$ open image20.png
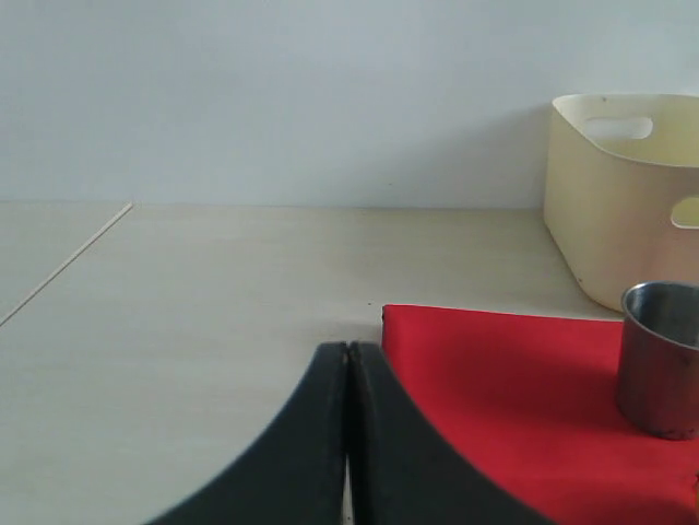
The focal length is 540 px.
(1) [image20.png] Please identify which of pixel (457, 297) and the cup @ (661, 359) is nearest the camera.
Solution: cup @ (661, 359)
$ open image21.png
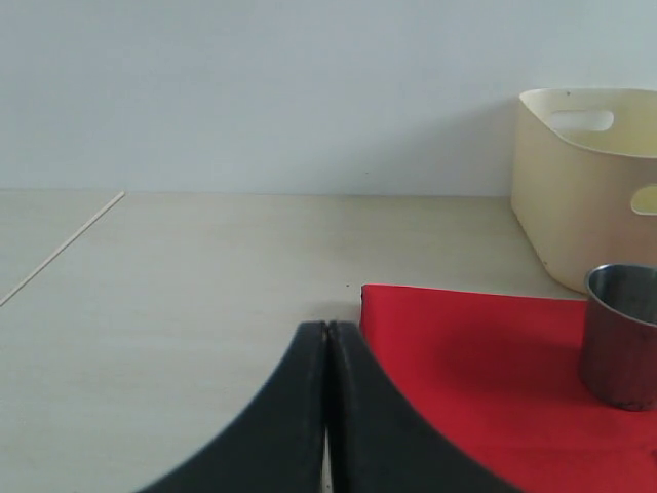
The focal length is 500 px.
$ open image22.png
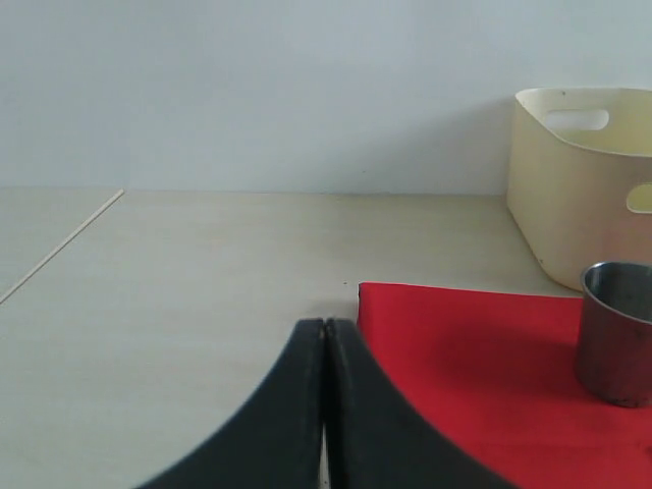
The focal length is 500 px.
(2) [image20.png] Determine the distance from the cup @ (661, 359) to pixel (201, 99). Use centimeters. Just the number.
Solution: 55.4
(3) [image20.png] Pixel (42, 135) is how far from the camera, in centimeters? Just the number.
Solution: 70.0
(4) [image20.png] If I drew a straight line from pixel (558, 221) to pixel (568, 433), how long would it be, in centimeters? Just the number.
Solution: 29.0
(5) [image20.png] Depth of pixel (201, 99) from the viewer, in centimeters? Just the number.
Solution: 66.2
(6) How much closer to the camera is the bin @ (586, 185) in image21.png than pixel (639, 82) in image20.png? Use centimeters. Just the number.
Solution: 17.4
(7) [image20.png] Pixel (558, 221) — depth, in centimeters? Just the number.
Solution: 59.3
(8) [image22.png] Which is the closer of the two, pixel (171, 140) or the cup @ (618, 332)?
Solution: cup @ (618, 332)
